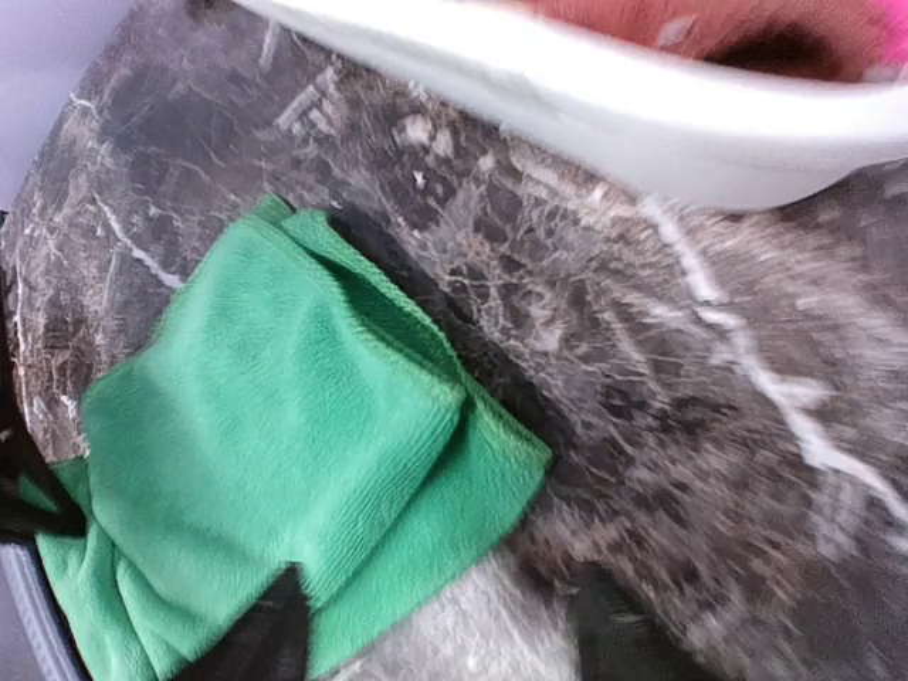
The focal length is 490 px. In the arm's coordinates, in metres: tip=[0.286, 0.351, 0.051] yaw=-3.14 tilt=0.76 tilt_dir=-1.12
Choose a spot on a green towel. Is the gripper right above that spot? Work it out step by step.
Green towel: pixel (298, 419)
Spot straight below the gripper: (497, 551)
Gap right in the picture ~ -0.058 m
Gap up in the picture ~ 0.039 m
Picture right, in the arm's axes = (cos(yaw), sin(yaw)) = (cos(-3.14), sin(-3.14)) = (-1.000, -0.002)
Picture up, in the arm's axes = (-sin(yaw), cos(yaw)) = (0.002, -1.000)
Move = gap right * picture right + gap up * picture up = -0.058 * (-1.000, -0.002) + 0.039 * (0.002, -1.000) = (0.058, -0.039) m
Goal = tip + move = (0.286, 0.351) + (0.058, -0.039) = (0.344, 0.312) m
Length of the move = sqrt(0.058**2 + (-0.039)**2) = 0.070 m
Lined up (within 0.02 m)? 0.070 >= 0.02, so no
